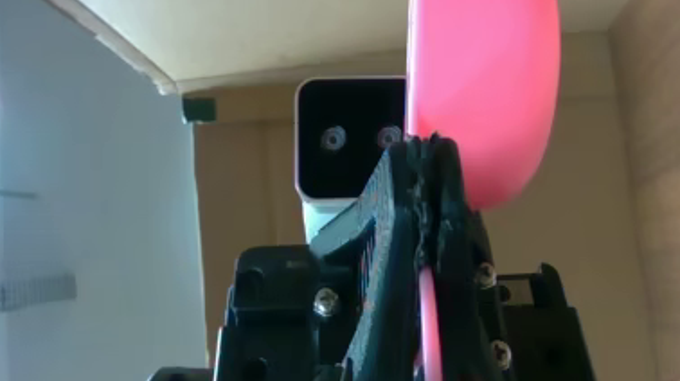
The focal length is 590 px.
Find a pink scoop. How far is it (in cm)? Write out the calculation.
Position in the image: (484, 6)
Opposite edges: (409, 62), (558, 68)
Apparent span = √((558 − 409)² + (68 − 62)²) = 149 px
True span ≈ 3.2 cm
Distance from the camera = focal length × true span ÷ apparent span = 590 × 3.2 ÷ 149 = 12.7 cm
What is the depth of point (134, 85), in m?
2.290
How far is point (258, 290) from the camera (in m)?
0.160
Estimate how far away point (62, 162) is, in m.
2.252
